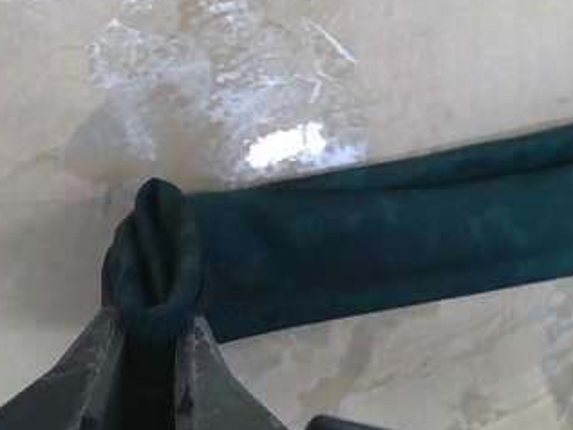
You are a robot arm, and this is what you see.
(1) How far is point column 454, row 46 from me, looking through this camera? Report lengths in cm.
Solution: 24.9 cm
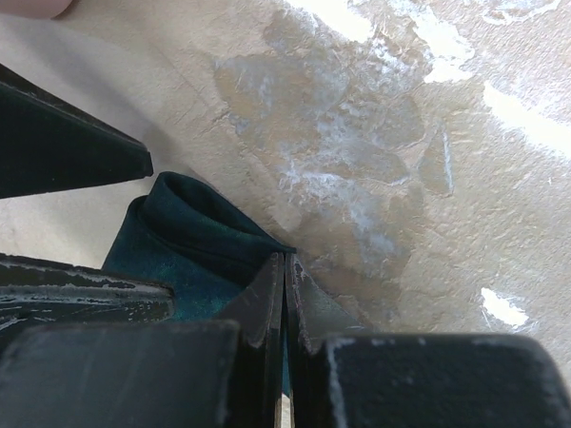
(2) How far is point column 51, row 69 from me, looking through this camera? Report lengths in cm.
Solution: 17.6 cm
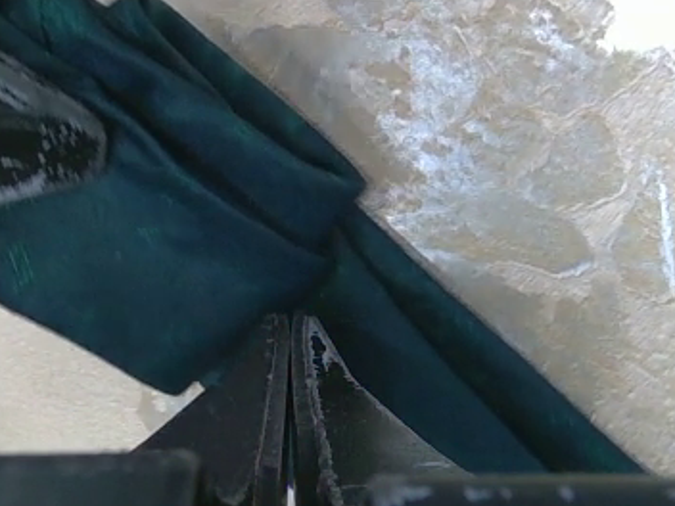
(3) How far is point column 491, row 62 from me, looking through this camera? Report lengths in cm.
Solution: 14.3 cm
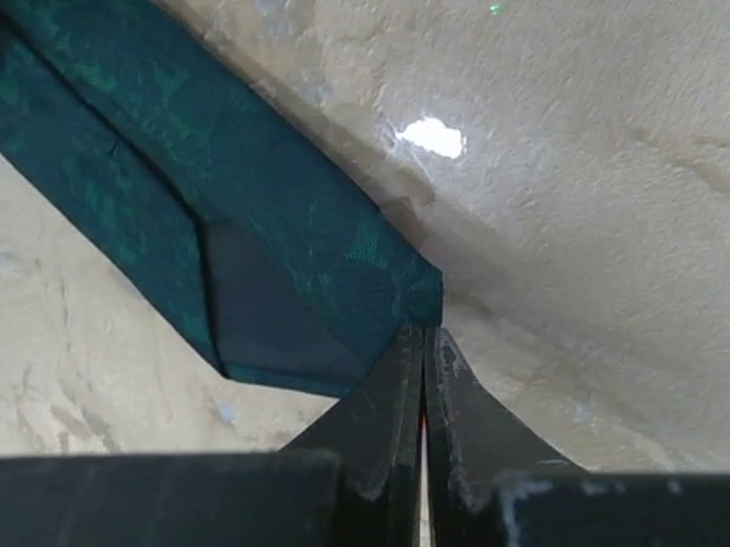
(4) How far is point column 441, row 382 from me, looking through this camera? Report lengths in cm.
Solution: 10.6 cm
